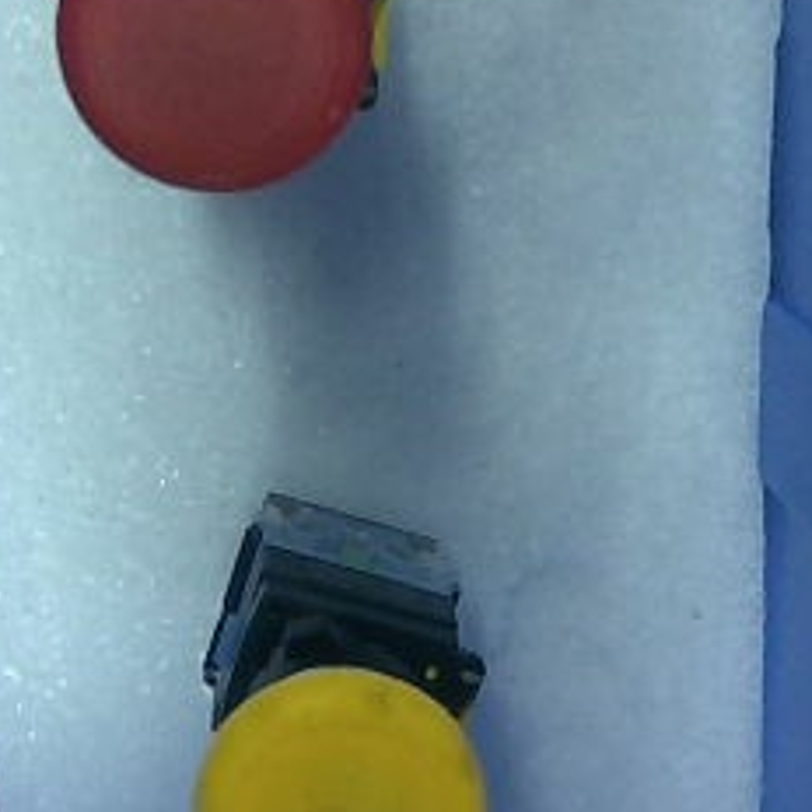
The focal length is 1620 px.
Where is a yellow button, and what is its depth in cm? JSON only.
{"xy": [341, 789], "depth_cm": 21.0}
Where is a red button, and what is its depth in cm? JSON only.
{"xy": [211, 1], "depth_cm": 19.2}
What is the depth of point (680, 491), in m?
0.285
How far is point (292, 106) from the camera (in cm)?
19.4
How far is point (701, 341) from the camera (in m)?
0.281
